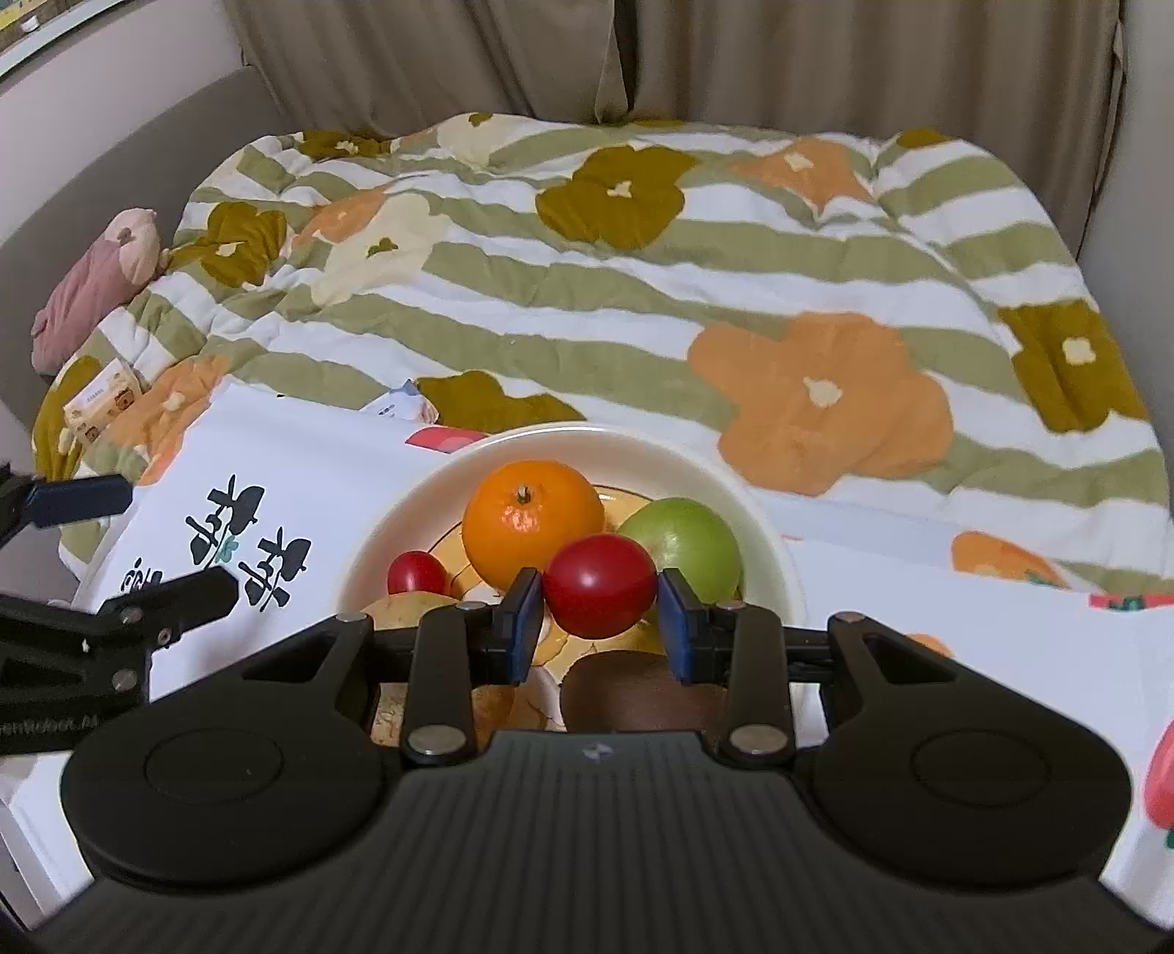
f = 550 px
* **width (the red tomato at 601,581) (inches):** 1.2
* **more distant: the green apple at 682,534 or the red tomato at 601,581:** green apple
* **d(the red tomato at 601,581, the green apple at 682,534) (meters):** 0.073
